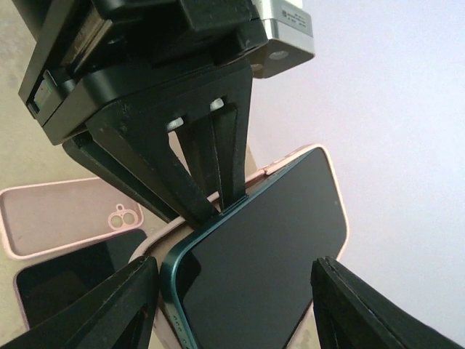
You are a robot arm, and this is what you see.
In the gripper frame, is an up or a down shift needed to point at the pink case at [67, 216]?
down

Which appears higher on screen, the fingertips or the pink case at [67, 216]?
the pink case at [67, 216]

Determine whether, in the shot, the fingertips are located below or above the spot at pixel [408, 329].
above

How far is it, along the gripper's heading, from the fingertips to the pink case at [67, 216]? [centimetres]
19.5

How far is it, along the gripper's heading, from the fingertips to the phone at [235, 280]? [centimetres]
0.9

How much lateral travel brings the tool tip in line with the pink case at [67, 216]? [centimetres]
19.3 to the left

